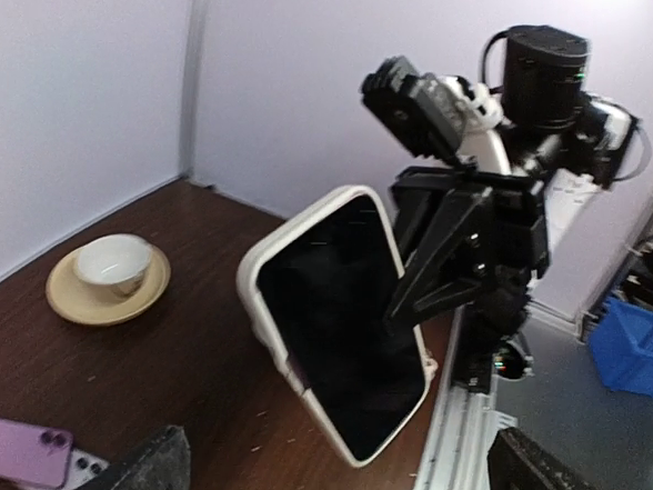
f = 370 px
Prompt: Which would the camera see as farther away: point (70, 86) or point (258, 295)?
Response: Point (70, 86) sits farther back.

Prompt: Determine whether point (318, 320) is located at a distance greater than 7.5 cm from the camera. (yes/no)
Response: yes

Prompt: From the camera, how far is point (513, 189)?
Response: Depth: 18.4 cm.

Prompt: Okay, point (138, 112) versus point (651, 173): which one's closer to the camera?
Response: Point (651, 173) is closer to the camera.

Prompt: How much distance separates the camera from point (13, 349)?
Response: About 38.8 cm.

